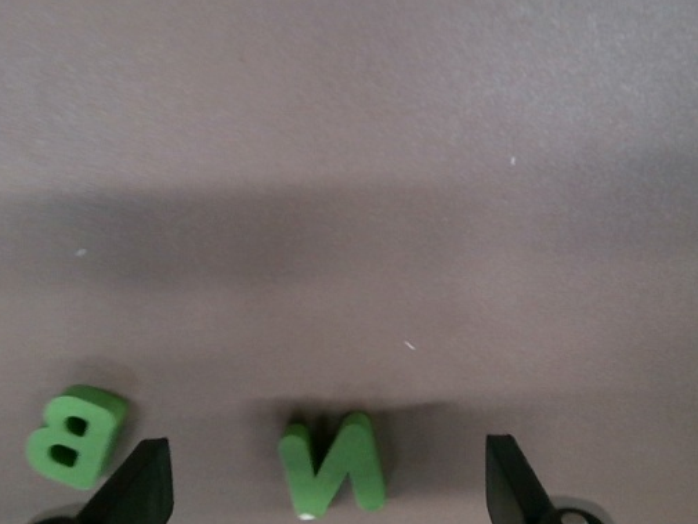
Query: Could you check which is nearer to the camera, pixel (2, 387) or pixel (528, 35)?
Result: Pixel (528, 35).
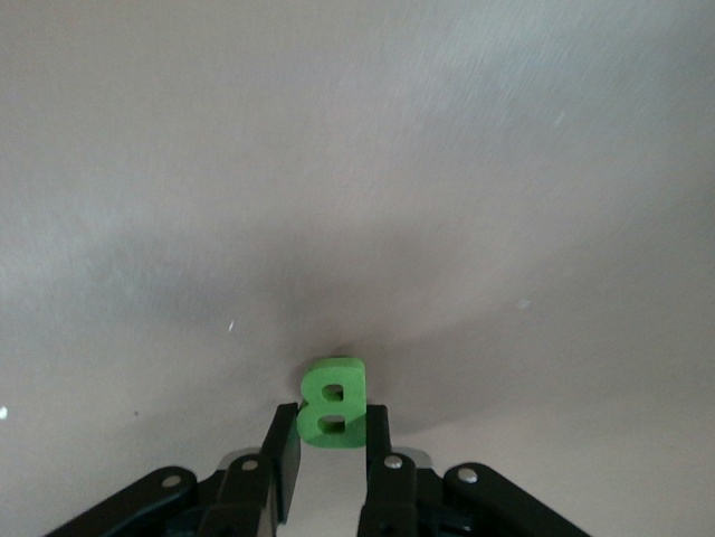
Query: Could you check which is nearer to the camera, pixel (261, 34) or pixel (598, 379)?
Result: Pixel (261, 34).
